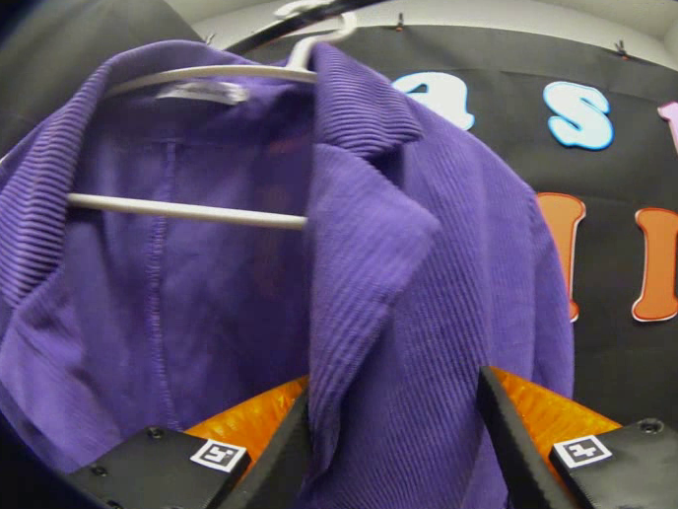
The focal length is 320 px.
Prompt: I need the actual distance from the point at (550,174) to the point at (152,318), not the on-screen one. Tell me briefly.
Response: As the crow flies, the point at (550,174) to the point at (152,318) is 80.7 cm.

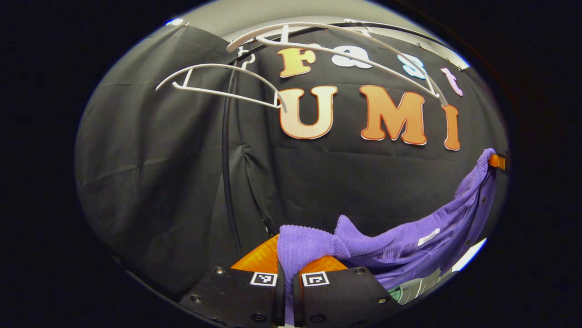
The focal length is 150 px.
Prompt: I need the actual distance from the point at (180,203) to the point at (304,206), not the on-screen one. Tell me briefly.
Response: As the crow flies, the point at (180,203) to the point at (304,206) is 62.8 cm.

